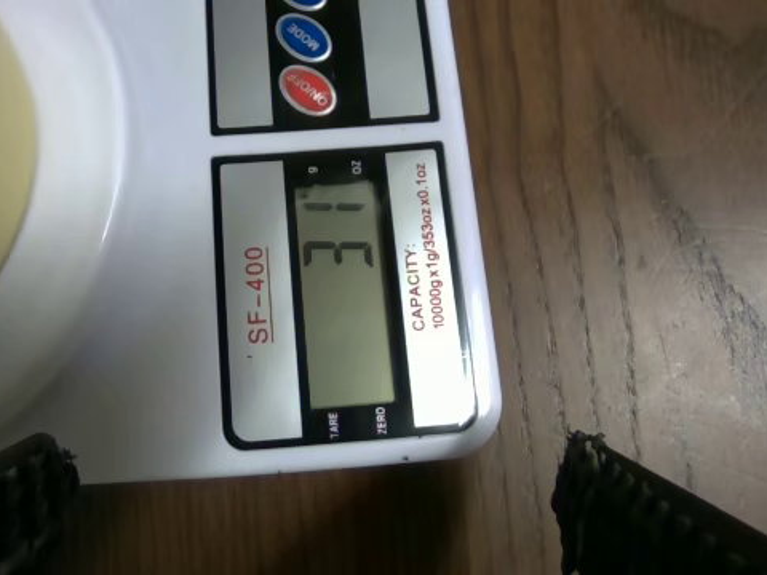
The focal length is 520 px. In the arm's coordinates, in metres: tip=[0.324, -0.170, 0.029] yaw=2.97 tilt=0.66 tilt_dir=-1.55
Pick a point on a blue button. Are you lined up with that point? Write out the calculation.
Blue button: at (304, 39)
Spot straight below the gripper: (326, 459)
Offset right in the image ≈ -0.007 m
Offset up in the image ≈ 0.102 m
Image right, in the arm's axes = (cos(yaw), sin(yaw)) = (cos(2.97), sin(2.97)) = (-0.985, 0.171)
Image up, in the arm's axes = (-sin(yaw), cos(yaw)) = (-0.171, -0.985)
Move = offset right × image right + offset up × image up = -0.007 × (-0.985, 0.171) + 0.102 × (-0.171, -0.985) = (-0.011, -0.102) m
Goal = tip + move = (0.324, -0.170) + (-0.011, -0.102) = (0.313, -0.272) m
Distance to move = √((-0.011)² + (-0.102)²) = 0.103 m
Lined up (within 0.02 m)? 0.103 ≥ 0.02, so no
